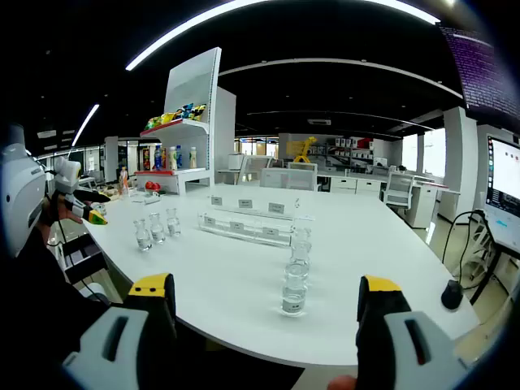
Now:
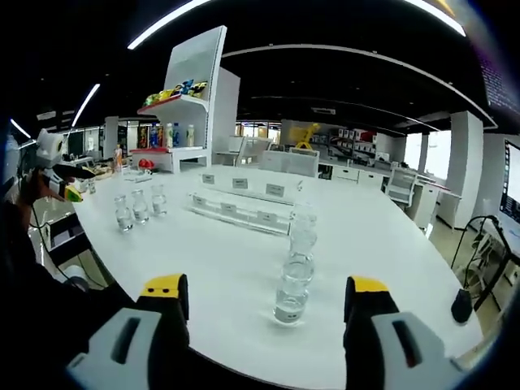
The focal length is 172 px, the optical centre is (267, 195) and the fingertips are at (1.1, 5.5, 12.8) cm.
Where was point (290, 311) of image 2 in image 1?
[293, 302]
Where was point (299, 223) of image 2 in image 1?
[299, 234]
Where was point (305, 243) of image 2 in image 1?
[303, 250]
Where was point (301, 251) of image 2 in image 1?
[300, 257]
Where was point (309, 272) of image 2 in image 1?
[306, 269]
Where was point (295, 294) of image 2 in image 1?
[296, 288]
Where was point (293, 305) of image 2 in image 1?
[296, 298]
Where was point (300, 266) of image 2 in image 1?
[300, 266]
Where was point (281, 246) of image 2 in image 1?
[284, 256]
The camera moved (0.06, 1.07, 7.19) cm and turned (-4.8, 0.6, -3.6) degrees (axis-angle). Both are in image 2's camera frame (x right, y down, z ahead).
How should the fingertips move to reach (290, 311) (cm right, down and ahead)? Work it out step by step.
Match in image 1: (293, 302)
Lens distortion: large, but it mostly cancels out here
With the camera's turn undone = (293, 302) rotated by (4.8, -0.6, 3.6) degrees = (284, 284)
Shift in y = 284 - 311 = -27 px
Pixels from centre = 284 - 195 = 89 px
Depth = (focal length * move down - pixels from centre * move ahead) / shift = (172 * 1.07 - 89 * 7.19) / (-27) = (184.04 - 639.91) / (-27) = -455.87 / (-27) = 16.9 cm
Right of the camera ≈ 2.8 cm
Down from the camera ≈ 13.7 cm
Offset = (right, down, depth) - fingertips = (2.8, 13.7, 16.9) - (1.1, 5.5, 12.8) = (1.7, 8.2, 4.1) cm
Is that point where the fingertips would close? no
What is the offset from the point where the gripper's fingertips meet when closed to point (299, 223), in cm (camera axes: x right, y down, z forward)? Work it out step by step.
Match in image 1: (299, 234)
Lens distortion: small
With the camera's turn undone = (299, 234) rotated by (4.8, -0.6, 3.6) degrees = (295, 221)
Shift in x = 295 - 299 = -4 px, too small to triangulate
Depth by eye ≈ 32.2 cm
Right of the camera ≈ 6.2 cm
Down from the camera ≈ 5.2 cm
Offset = (right, down, depth) - fingertips = (6.2, 5.2, 32.2) - (1.1, 5.5, 12.8) = (5.1, -0.3, 19.4) cm
Is that point where the fingertips would close? no
